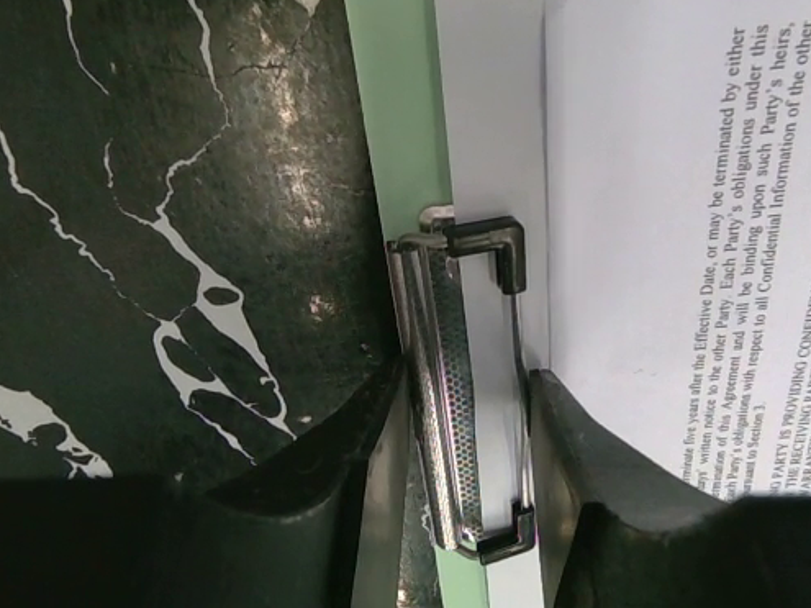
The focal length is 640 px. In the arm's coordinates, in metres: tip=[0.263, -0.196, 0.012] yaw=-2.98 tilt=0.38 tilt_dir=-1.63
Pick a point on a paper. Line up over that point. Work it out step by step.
Paper: pixel (779, 72)
Going straight down, the gripper lands at: (476, 382)
Error right in the picture ≈ 0.058 m
Error up in the picture ≈ 0.069 m
Picture right, in the arm's axes = (cos(yaw), sin(yaw)) = (cos(-2.98), sin(-2.98)) = (-0.987, -0.161)
Picture up, in the arm's axes = (-sin(yaw), cos(yaw)) = (0.161, -0.987)
Move = error right × picture right + error up × picture up = 0.058 × (-0.987, -0.161) + 0.069 × (0.161, -0.987) = (-0.046, -0.077) m
Goal = tip + move = (0.263, -0.196) + (-0.046, -0.077) = (0.217, -0.273) m
Length of the move = √((-0.046)² + (-0.077)²) = 0.090 m
Lined up already (within 0.02 m)? 0.090 ≥ 0.02, so no
